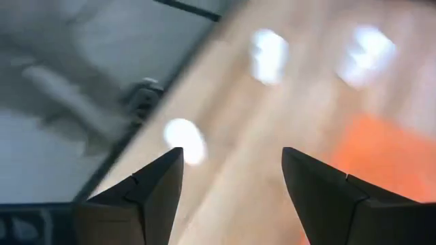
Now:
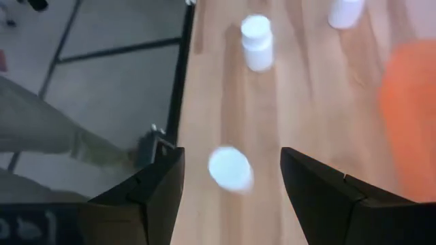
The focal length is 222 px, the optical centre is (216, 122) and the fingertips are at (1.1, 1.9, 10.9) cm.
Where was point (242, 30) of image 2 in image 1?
[256, 40]
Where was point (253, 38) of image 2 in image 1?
[261, 51]
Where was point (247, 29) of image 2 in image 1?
[260, 41]
